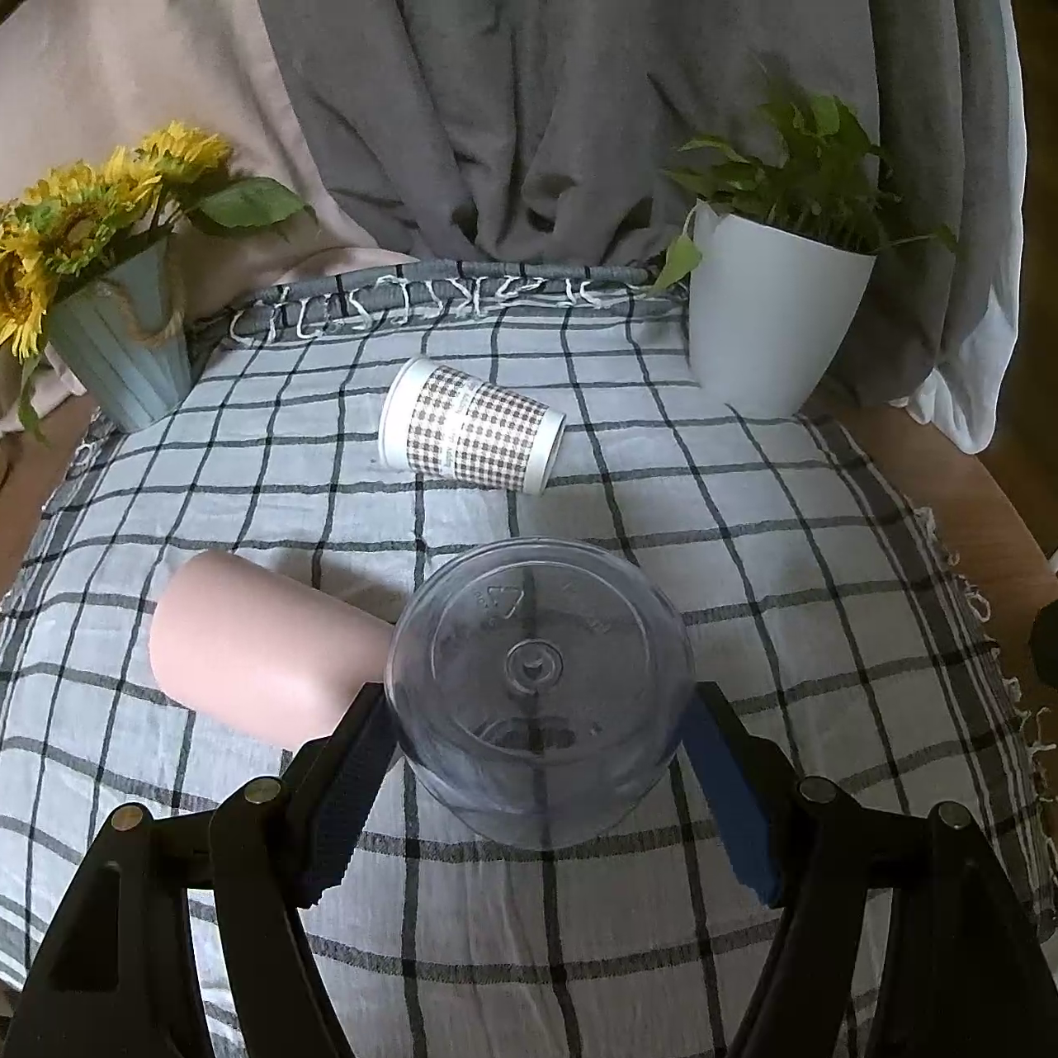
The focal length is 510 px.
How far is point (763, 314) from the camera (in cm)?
29.4
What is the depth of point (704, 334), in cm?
34.9
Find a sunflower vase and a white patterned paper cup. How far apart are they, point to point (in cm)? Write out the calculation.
Sunflower vase: pixel (139, 310), depth ≈ 27.9 cm
White patterned paper cup: pixel (446, 422), depth ≈ 26.1 cm
Offset in the image plane ≈ 30.6 cm
Depth offset = 27.9 - 26.1 = 1.8 cm
Distance = √(offset in the image plane² + depth offset²) = √(30.6² + 1.8²) = 30.7 cm
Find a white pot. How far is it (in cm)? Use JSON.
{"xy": [776, 299], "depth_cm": 28.0}
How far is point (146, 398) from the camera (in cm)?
34.2
